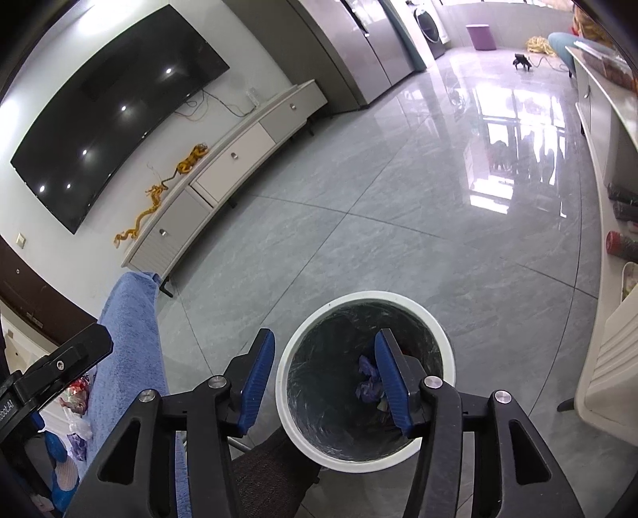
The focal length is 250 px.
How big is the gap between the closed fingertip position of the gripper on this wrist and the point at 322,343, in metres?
0.27

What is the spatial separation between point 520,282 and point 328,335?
0.47 m

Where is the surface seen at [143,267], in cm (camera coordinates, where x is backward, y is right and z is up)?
(-118.1, -108.2, 2.3)

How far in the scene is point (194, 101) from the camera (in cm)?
122.7

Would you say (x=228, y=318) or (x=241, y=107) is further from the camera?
(x=241, y=107)

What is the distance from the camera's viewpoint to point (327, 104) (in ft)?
5.33

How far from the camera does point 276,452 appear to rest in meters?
0.29

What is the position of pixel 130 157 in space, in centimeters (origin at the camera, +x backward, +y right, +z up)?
(-109.4, -126.1, 74.6)

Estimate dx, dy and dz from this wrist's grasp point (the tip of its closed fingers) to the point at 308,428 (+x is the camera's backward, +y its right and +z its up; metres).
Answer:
(-0.169, -0.024, -0.185)

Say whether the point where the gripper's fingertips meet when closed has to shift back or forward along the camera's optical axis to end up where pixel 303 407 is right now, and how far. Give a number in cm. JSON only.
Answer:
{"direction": "forward", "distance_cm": 20.2}

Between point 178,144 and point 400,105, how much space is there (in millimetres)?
1504

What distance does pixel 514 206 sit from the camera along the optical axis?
1.803 feet

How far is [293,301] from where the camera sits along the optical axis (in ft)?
2.59

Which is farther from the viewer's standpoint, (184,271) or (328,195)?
(184,271)

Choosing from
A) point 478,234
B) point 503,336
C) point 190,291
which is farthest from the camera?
point 190,291

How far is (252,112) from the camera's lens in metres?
1.51

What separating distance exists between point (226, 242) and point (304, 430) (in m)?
1.22

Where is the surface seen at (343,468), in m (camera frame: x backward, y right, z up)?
(-0.216, 0.022, -0.226)

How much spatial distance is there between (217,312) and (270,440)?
747 millimetres

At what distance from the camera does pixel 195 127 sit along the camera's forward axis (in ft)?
4.31

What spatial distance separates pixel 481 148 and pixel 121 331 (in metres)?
1.19

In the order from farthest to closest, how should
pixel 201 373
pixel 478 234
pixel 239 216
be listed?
pixel 239 216 > pixel 201 373 > pixel 478 234

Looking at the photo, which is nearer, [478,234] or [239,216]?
[478,234]

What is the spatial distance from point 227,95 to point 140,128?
681 mm

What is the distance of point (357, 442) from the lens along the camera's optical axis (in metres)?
0.32

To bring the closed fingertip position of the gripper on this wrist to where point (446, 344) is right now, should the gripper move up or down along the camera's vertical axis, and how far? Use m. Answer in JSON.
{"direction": "down", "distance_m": 0.047}

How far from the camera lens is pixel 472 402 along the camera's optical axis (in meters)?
0.07
